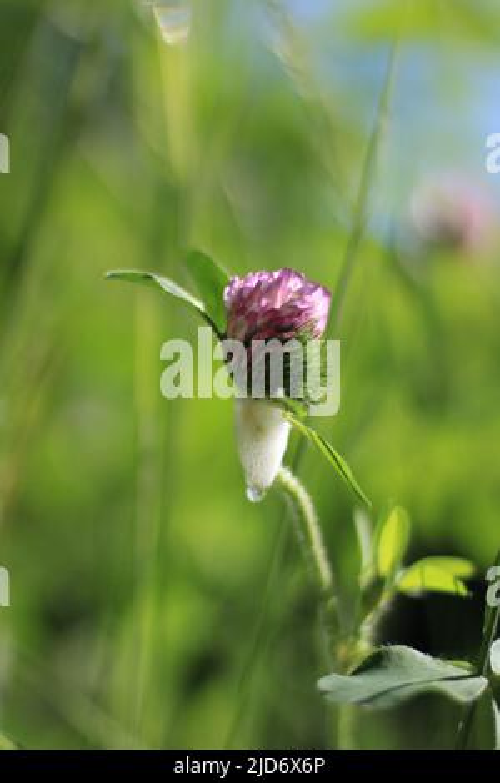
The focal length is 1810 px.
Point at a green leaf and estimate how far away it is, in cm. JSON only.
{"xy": [400, 680], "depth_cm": 36.3}
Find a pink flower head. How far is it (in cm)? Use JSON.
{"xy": [275, 307], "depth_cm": 38.5}
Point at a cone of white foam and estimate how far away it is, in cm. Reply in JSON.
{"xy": [260, 443], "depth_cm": 38.6}
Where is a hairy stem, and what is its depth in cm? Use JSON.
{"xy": [312, 545], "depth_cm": 38.8}
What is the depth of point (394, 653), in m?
0.37
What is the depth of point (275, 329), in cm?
38.5
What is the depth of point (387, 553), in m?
0.41
